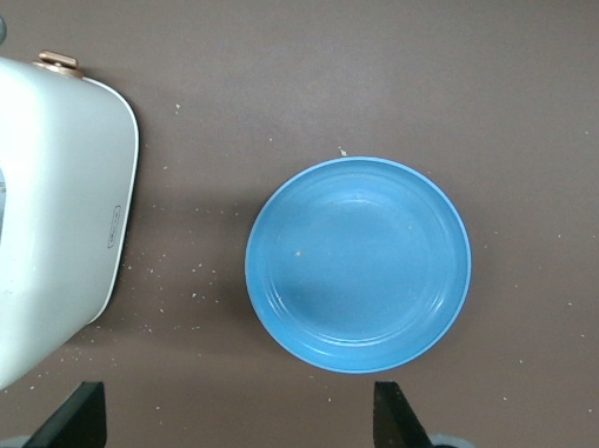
Going 300 mm along the direction the fingers point: short of the blue plate seen at (358, 261) still?
=> no
Which way, and how far, should the hand shift sideways to be centered on the toaster seen at (24, 148)? A rough figure will do.
=> 134 mm left
Is the blue plate seen at (358, 261) leftwards compared to the claw?
=> no
By how much should the gripper move forward to bring its tips level with the toaster seen at (24, 148)? A rough figure will do.
=> around 109 mm
